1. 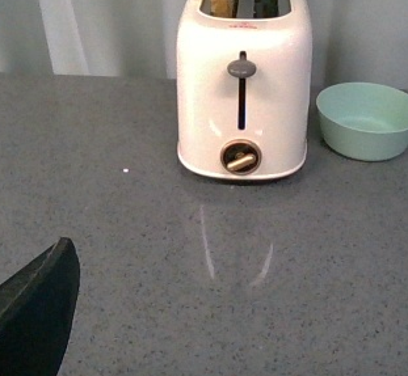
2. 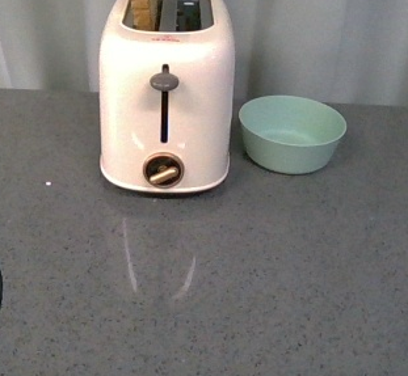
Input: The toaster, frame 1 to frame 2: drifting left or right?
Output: left
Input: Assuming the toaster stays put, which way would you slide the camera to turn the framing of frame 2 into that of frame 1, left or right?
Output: left
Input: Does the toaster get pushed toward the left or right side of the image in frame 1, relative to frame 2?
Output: right
